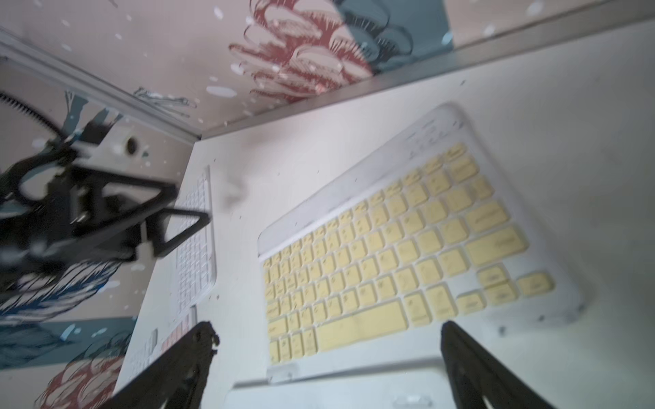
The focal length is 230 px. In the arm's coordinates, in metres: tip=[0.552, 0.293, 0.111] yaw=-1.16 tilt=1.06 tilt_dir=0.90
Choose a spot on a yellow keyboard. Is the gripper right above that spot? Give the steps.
Yellow keyboard: at (358, 282)
Where the gripper would land: (409, 325)
Gap right in the picture ≈ -0.038 m
Gap up in the picture ≈ 0.028 m
Picture right, in the arm's axes = (cos(yaw), sin(yaw)) = (cos(-1.16), sin(-1.16)) = (0.399, -0.917)
Picture up, in the arm's axes = (-sin(yaw), cos(yaw)) = (0.917, 0.399)
Move = gap right * picture right + gap up * picture up = -0.038 * (0.399, -0.917) + 0.028 * (0.917, 0.399) = (0.011, 0.046) m
New position = tip + move = (0.552, 0.293) + (0.011, 0.046) = (0.563, 0.339) m
Distance to move = sqrt(0.011^2 + 0.046^2) = 0.047 m
Lined up (within 0.02 m)? 0.047 >= 0.02, so no
